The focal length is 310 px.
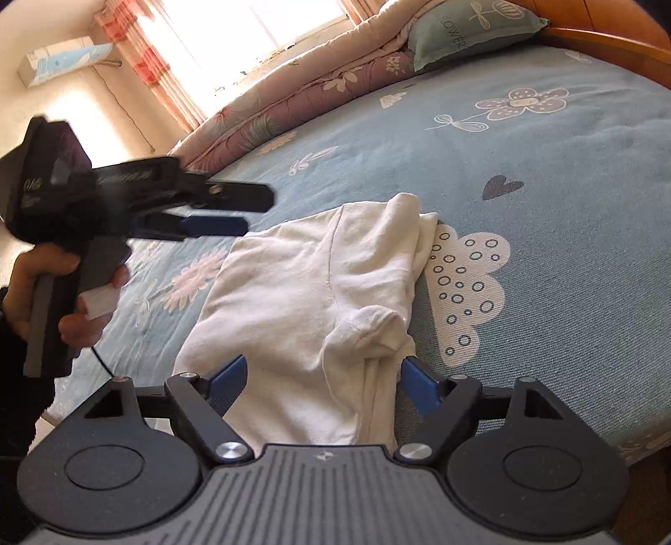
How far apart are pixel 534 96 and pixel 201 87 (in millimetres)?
2871

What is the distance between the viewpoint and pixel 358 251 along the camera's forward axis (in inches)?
9.44

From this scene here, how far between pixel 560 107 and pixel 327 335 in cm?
41.7

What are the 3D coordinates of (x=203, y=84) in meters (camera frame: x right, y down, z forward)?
(-1.120, -1.880, 2.290)

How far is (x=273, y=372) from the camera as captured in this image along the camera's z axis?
203mm

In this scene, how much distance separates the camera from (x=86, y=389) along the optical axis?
1.411ft

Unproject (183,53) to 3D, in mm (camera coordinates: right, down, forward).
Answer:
(-1290, -2145, 2037)

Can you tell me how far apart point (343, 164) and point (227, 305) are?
299 millimetres

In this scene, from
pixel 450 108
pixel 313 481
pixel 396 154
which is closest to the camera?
pixel 313 481

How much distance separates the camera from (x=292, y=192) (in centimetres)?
49.6

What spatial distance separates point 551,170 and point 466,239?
4.65 inches

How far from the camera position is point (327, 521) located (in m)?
0.040

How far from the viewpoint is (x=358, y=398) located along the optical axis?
157 millimetres

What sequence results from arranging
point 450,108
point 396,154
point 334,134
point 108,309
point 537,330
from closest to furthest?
point 537,330, point 108,309, point 396,154, point 450,108, point 334,134

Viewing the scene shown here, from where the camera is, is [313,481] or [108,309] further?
[108,309]

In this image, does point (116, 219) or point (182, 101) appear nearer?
point (116, 219)

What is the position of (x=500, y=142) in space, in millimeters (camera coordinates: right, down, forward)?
(200, -165, 286)

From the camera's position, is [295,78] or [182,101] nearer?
[295,78]

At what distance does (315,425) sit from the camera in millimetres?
167

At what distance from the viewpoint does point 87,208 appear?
0.453 feet

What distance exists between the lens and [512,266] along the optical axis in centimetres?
18.3

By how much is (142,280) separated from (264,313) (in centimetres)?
53.4

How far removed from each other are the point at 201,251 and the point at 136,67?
9.369 feet
